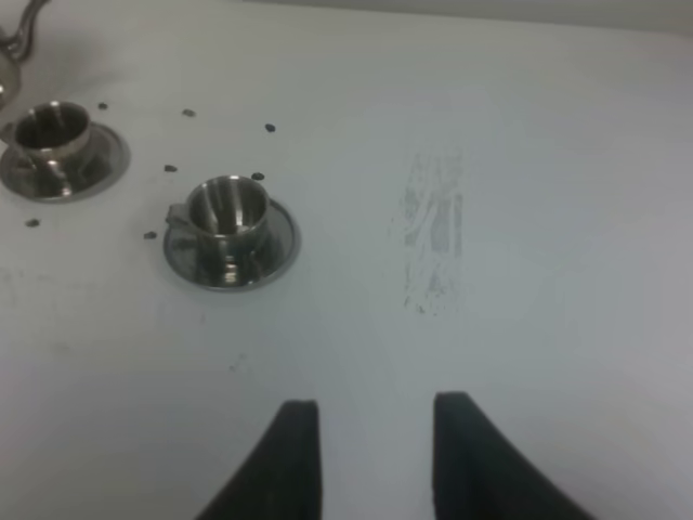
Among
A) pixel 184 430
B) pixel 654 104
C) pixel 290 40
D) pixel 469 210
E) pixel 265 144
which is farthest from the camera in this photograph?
pixel 290 40

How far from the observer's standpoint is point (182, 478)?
14.59 inches

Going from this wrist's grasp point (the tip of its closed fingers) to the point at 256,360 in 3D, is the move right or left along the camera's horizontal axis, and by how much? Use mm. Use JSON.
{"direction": "left", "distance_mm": 62}

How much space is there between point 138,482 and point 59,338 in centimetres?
11.9

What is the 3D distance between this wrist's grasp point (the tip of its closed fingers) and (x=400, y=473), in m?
0.27

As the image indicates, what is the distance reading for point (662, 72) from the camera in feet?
2.10

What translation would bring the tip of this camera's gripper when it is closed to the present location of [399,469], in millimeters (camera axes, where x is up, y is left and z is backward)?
(-88, -26, -257)

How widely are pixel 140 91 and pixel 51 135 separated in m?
0.11

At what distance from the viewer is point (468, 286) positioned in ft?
1.52

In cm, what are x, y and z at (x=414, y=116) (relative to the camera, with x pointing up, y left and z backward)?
(13.0, -5.8, -59.0)

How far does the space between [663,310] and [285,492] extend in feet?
1.42

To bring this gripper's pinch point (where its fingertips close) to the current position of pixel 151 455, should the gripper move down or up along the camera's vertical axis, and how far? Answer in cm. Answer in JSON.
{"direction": "down", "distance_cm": 8.0}

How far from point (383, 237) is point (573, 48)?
12.85 inches

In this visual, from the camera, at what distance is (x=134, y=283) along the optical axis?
1.514ft

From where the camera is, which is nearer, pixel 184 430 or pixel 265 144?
pixel 184 430

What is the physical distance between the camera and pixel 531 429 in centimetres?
39.5

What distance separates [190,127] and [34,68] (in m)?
0.18

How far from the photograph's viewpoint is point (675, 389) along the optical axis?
41.6 centimetres

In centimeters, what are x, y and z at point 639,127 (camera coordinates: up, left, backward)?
(11.8, -25.5, -58.6)

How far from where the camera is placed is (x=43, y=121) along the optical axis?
51.9 cm

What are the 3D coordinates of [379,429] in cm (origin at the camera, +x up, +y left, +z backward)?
(-10.0, -1.8, -39.3)

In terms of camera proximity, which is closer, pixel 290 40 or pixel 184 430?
pixel 184 430

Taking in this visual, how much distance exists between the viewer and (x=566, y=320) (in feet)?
1.47

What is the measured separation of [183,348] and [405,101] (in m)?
0.31

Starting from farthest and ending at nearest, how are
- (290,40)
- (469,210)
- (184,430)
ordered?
(290,40) → (469,210) → (184,430)

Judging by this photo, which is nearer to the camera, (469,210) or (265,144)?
(469,210)

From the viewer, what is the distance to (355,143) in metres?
0.56
